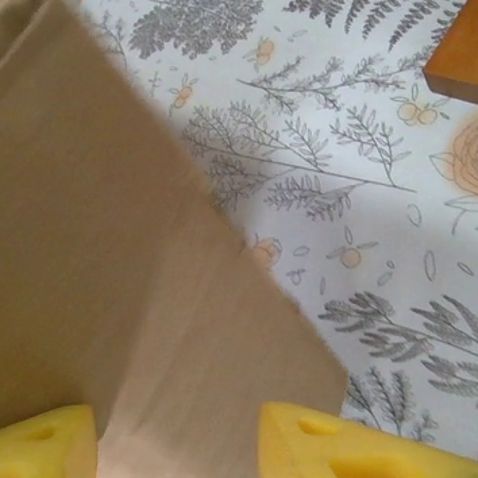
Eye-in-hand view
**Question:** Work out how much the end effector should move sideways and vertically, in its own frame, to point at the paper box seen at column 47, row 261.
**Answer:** Left by 0.8 in / up by 1.2 in.

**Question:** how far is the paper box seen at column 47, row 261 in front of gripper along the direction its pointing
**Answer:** 0.3 in.

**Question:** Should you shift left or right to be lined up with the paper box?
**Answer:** Left.

